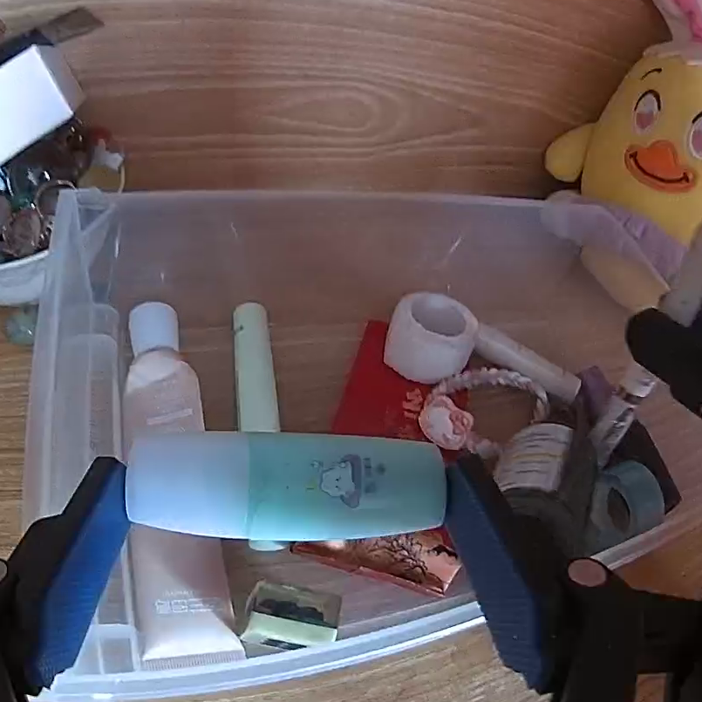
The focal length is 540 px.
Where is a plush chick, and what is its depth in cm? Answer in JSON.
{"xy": [696, 174], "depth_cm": 22.2}
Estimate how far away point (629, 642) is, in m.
0.054
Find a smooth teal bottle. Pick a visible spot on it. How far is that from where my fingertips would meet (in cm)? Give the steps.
Where the fingertips would meet: pixel (288, 466), depth ~ 13.1 cm
Smooth teal bottle: pixel (286, 488), depth ~ 11.0 cm
Forward = object depth - fingertip depth = 11.0 - 13.1 = -2.1 cm
Right of the fingertips ~ 0.0 cm
Down from the fingertips ~ 0.0 cm
Total distance = sqrt(forward**2 + right**2 + down**2) = sqrt((-2.1)**2 + 0.0**2 + 0.0**2) = 2.1 cm
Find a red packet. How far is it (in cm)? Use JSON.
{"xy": [382, 392], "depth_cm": 22.3}
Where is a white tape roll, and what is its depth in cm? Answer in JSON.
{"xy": [430, 336], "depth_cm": 22.0}
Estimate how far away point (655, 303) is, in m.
0.218
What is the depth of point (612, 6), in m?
0.259
